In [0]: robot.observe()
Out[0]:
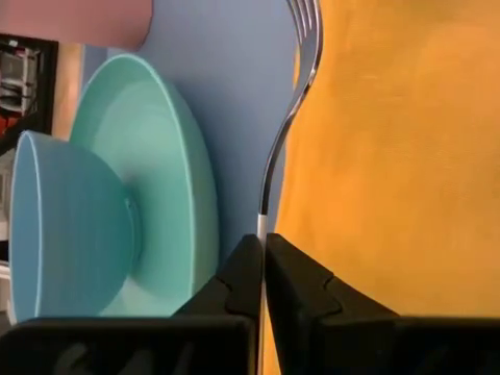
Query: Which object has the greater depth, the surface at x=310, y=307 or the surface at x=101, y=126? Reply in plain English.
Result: The surface at x=101, y=126 is the farther one.
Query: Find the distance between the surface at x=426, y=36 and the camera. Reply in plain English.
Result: I'd estimate 11.4 cm.
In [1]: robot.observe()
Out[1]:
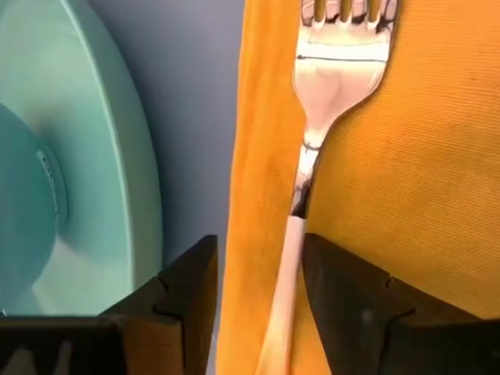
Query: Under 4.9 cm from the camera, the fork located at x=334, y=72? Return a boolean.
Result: false
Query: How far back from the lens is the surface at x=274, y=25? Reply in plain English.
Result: That's 10.5 cm.
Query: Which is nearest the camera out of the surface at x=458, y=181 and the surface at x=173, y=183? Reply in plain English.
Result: Looks like the surface at x=458, y=181.
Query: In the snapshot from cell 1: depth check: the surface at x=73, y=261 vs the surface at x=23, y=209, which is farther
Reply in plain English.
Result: Probably the surface at x=73, y=261.
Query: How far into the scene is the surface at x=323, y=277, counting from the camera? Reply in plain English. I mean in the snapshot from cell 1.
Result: That's 8.7 cm.
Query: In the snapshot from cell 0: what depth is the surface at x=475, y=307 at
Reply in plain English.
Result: It's 10.3 cm away.
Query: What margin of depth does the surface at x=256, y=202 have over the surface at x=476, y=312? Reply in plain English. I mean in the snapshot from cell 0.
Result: The surface at x=256, y=202 is farther by 6.8 cm.
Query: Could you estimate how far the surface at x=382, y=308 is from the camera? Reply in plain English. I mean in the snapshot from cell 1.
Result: 6.3 cm or so.
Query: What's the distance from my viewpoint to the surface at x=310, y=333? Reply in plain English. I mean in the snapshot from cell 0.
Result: Depth: 6.2 cm.
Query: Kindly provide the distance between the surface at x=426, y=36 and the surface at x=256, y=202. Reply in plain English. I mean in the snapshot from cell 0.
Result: They're about 9.7 cm apart.
